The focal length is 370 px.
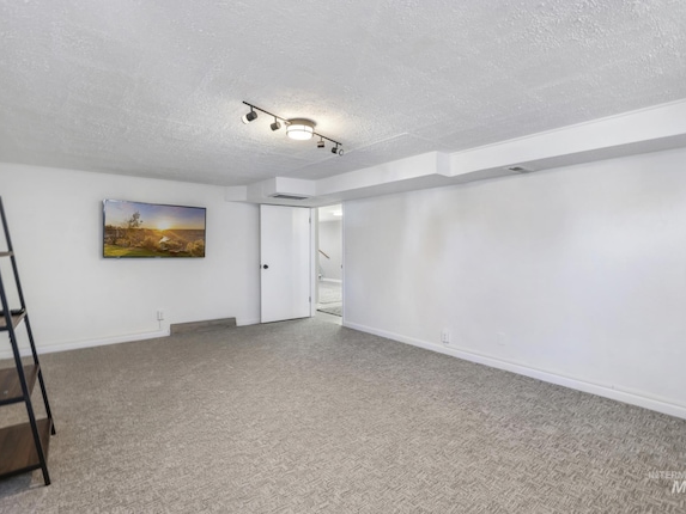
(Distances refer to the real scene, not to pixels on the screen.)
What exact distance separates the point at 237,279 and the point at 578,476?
17.1 feet

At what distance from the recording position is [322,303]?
8483mm

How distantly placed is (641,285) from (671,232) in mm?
473

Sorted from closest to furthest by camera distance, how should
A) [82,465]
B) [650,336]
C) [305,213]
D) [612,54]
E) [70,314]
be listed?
[612,54]
[82,465]
[650,336]
[70,314]
[305,213]

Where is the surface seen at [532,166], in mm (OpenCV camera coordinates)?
(1819, -869, 3484)

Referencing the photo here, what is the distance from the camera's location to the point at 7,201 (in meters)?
4.35

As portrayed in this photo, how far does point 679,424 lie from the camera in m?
2.69

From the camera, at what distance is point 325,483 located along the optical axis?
208 centimetres

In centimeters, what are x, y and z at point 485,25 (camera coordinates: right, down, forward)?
(65, -106, 167)

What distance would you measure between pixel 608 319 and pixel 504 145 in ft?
6.01

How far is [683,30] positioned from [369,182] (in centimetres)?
310

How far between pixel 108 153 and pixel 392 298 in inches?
151

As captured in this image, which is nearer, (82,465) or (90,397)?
(82,465)

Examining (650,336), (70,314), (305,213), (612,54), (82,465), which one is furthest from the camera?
(305,213)

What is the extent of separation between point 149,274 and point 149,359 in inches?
56.5

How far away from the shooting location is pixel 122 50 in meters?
1.91

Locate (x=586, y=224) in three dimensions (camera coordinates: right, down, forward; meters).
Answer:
(2.25, -0.30, 3.34)

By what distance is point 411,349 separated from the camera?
15.6 feet

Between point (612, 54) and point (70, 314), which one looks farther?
point (70, 314)

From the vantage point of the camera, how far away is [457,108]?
262cm

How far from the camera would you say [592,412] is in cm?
290

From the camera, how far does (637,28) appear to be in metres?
1.67

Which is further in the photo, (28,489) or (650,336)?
(650,336)
